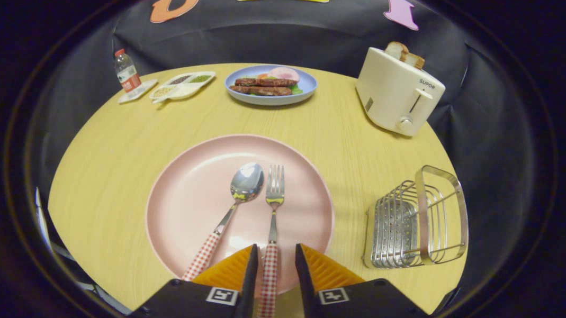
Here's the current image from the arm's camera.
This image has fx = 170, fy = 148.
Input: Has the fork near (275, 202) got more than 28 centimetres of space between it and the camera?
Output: no
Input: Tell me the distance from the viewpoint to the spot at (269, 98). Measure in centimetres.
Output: Around 27 centimetres.
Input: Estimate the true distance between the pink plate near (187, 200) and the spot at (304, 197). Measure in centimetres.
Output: Best guess: 13 centimetres.
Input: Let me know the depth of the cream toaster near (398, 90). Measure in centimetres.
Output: Somewhere near 21 centimetres.
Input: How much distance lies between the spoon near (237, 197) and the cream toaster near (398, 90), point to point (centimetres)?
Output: Somewhere around 30 centimetres.
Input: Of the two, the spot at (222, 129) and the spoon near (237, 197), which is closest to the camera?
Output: It's the spoon near (237, 197).
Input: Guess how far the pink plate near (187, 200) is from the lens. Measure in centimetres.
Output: 16 centimetres.
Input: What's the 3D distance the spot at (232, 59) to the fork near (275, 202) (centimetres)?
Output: Looks like 64 centimetres.
